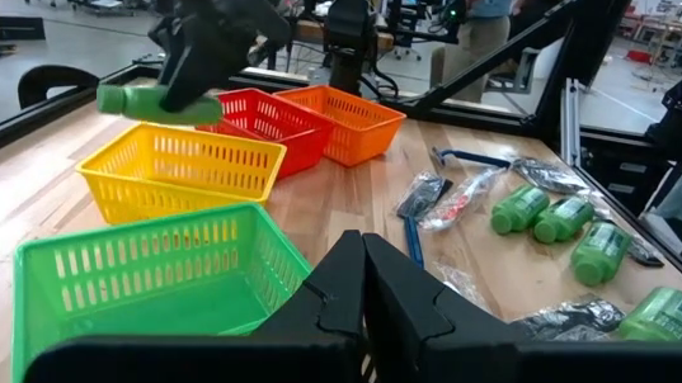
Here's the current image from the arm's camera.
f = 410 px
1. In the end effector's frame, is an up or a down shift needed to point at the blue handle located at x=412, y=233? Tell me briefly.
Shift down.
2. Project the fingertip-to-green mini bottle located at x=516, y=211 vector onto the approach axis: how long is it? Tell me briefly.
Estimated 34.1 cm.
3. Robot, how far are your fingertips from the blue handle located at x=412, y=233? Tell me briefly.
34.8 cm, roughly.
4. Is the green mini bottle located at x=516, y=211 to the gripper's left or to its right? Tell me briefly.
I'm going with right.
